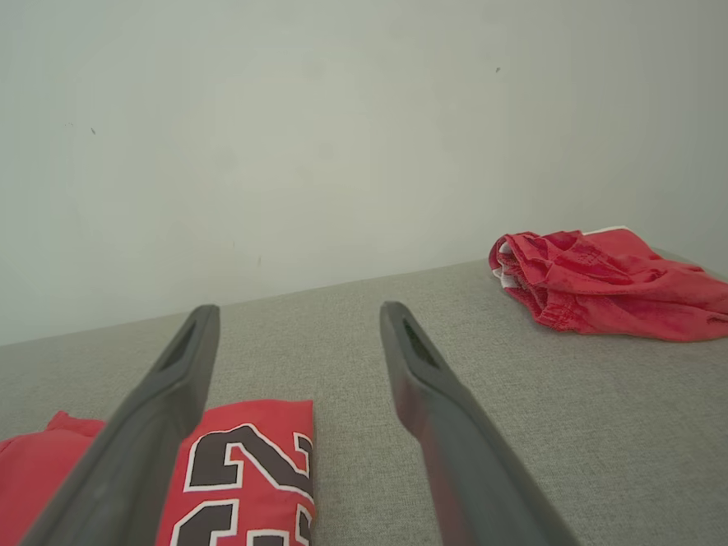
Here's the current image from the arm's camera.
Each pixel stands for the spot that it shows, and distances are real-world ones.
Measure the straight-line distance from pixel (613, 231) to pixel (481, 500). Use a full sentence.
From pixel (613, 231) to pixel (481, 500) it is 45cm.
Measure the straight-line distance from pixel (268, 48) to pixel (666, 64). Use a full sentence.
From pixel (268, 48) to pixel (666, 64) it is 53cm.
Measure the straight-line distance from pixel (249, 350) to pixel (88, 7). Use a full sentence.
From pixel (249, 350) to pixel (88, 7) it is 52cm.
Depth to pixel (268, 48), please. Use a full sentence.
The picture puts pixel (268, 48) at a depth of 55cm.
